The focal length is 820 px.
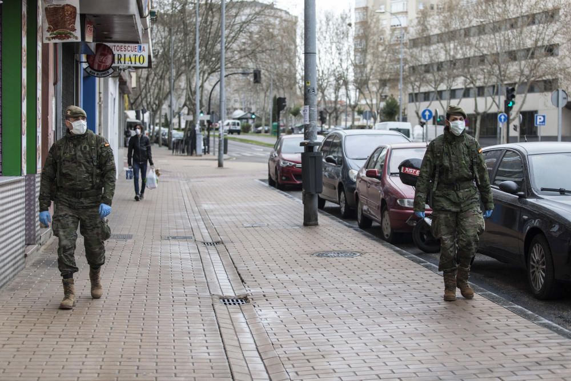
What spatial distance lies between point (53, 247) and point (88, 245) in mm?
3663

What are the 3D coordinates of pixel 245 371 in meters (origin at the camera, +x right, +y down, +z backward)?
(-0.28, 1.24, -5.63)

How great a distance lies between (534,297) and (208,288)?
3.36m

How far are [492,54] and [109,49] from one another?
4415 centimetres

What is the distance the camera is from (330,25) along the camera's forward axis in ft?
254

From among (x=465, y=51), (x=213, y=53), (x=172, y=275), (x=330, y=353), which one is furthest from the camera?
(x=465, y=51)

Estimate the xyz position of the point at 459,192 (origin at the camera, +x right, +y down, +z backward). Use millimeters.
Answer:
(1648, 16, -7746)

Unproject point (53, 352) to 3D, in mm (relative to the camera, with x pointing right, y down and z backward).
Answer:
(-1641, 1147, -5797)

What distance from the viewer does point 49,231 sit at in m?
11.5

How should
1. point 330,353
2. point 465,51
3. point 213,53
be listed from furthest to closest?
1. point 465,51
2. point 213,53
3. point 330,353

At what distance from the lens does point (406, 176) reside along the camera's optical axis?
948 cm

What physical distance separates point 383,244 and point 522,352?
5.91m

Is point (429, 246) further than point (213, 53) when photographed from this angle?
No

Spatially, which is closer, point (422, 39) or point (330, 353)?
point (330, 353)

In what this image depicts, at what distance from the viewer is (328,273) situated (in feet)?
30.9

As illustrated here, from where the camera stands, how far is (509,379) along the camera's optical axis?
536cm

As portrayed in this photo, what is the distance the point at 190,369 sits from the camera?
5531mm

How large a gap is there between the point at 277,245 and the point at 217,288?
324 centimetres

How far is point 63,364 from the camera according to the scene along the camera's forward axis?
550cm

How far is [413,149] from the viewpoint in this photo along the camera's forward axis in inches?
538

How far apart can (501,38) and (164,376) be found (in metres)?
56.0

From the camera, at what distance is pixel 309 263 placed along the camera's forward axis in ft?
33.6

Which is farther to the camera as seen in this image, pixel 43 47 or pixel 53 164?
pixel 43 47
